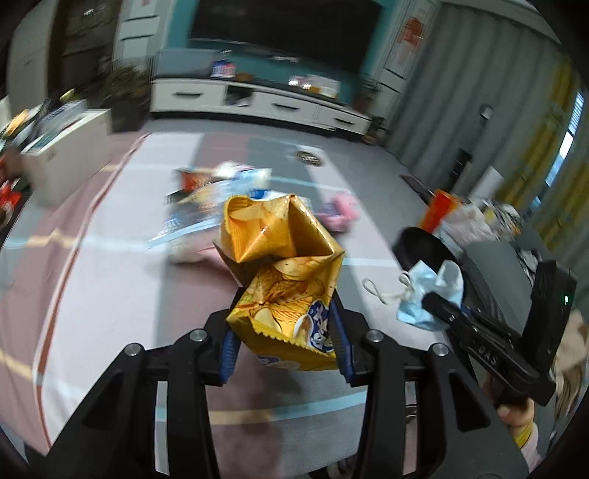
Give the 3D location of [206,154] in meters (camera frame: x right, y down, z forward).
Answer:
(-0.181, -0.190, 0.473)

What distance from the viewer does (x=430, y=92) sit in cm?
175.0

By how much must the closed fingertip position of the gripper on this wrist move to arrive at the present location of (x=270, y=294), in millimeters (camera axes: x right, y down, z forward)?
(-6, -11, -38)

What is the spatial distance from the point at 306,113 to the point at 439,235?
152.5 centimetres

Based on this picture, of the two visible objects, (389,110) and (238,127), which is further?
(389,110)

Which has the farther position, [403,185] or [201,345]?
[403,185]

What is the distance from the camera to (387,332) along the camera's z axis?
0.929 feet

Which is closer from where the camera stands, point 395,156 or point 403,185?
point 403,185

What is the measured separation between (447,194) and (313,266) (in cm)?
146.9

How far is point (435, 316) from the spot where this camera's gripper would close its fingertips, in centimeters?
15.6

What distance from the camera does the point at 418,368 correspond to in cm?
6.1

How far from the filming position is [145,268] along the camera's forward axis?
250 mm

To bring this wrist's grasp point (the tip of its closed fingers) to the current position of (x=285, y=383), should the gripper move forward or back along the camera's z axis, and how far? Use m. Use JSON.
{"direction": "forward", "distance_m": 0.077}

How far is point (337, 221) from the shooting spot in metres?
0.368

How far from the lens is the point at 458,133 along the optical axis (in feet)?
5.143

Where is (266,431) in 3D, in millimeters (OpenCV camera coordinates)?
(-19, 194, 164)

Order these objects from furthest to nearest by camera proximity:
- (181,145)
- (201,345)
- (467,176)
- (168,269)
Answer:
(467,176)
(181,145)
(168,269)
(201,345)

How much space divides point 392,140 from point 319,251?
2948mm

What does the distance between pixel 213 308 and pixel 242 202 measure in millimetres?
188

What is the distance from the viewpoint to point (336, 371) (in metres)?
0.230

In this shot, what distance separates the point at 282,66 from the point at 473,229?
6.576ft

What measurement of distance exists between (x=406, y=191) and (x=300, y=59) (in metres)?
1.580

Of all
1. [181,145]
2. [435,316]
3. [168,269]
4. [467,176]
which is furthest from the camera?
[467,176]

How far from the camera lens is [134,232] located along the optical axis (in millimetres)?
279

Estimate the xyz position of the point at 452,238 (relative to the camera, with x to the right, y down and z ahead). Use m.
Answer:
(0.875, 0.006, 0.947)

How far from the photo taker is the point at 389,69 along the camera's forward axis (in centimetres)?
181.9

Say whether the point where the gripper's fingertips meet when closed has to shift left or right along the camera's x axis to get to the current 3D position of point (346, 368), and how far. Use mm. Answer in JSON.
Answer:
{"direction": "right", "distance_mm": 22}
